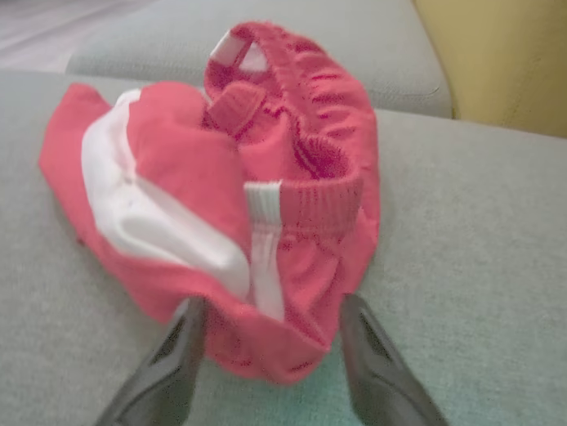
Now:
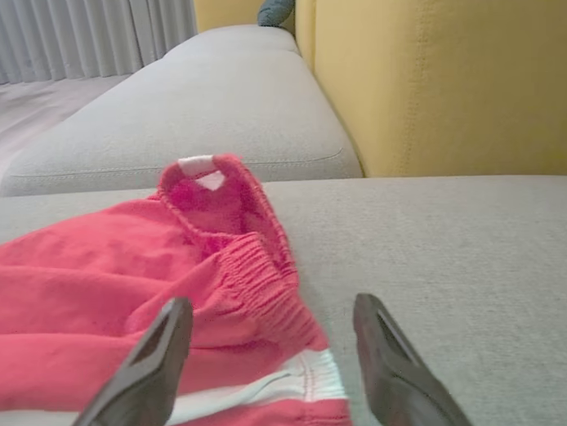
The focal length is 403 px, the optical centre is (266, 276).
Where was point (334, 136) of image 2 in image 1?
[431, 74]
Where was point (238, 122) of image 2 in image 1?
[327, 38]
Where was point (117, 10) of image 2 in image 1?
out of view
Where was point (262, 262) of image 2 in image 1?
moved
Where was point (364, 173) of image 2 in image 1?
[455, 122]
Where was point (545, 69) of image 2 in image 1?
out of view
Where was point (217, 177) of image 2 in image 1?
moved
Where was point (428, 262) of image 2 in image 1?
[538, 222]
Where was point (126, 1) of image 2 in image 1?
out of view
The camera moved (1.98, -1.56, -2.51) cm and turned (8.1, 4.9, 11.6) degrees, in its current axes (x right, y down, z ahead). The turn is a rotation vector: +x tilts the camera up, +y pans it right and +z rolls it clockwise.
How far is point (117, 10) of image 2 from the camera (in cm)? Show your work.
Same point in image 1: out of view, so can't triangulate
Depth ≈ 317.8 cm
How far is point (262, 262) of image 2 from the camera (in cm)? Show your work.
Same point in image 1: it moved, so can't triangulate
Depth ≈ 16.4 cm
